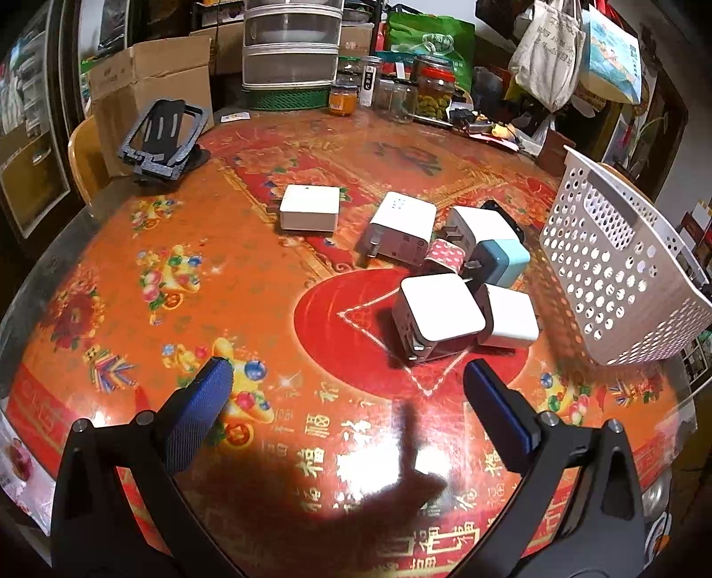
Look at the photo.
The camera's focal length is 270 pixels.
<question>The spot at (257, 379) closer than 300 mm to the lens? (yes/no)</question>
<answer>Yes.</answer>
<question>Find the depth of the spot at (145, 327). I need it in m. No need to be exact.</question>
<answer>The camera is 0.16 m from the spot at (145, 327).</answer>
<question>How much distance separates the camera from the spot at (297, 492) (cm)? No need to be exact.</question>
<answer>11 cm, roughly.</answer>
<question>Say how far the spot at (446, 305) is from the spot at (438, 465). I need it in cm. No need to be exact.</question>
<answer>Just about 10 cm.</answer>
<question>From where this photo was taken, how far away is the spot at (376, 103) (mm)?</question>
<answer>Its depth is about 593 mm.</answer>
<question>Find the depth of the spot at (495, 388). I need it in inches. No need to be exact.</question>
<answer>Looks like 3 in.</answer>
